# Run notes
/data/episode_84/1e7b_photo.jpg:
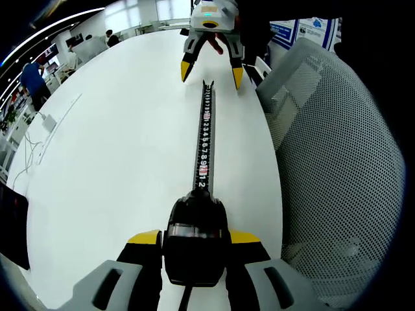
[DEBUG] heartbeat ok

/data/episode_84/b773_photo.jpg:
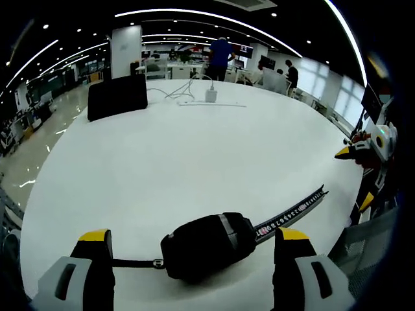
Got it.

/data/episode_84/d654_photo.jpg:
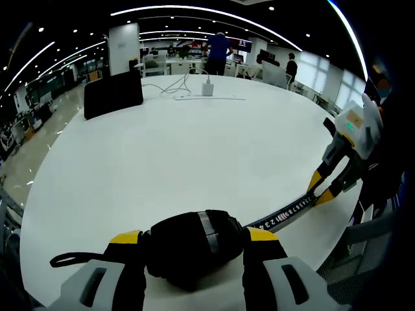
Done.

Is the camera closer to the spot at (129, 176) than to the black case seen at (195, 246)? No
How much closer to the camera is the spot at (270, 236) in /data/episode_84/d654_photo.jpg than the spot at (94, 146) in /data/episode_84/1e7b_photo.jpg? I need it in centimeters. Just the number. 12.6
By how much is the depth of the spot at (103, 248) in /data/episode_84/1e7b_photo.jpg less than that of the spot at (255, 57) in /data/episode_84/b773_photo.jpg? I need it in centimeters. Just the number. 391.8
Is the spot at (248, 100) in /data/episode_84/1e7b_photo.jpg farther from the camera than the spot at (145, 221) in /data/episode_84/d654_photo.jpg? Yes
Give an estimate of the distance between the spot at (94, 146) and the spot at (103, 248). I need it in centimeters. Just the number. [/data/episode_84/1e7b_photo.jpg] 18.2
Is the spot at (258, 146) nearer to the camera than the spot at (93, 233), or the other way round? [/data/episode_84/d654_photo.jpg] spot at (93, 233)
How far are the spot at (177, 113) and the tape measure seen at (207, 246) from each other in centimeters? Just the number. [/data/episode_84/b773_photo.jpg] 39.9
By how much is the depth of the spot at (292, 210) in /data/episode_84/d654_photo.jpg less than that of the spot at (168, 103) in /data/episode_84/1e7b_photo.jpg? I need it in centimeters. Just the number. 8.4
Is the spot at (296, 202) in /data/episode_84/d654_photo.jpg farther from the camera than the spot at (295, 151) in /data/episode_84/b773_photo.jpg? No
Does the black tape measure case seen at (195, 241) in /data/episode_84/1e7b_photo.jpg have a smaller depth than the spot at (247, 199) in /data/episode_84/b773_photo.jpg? Yes
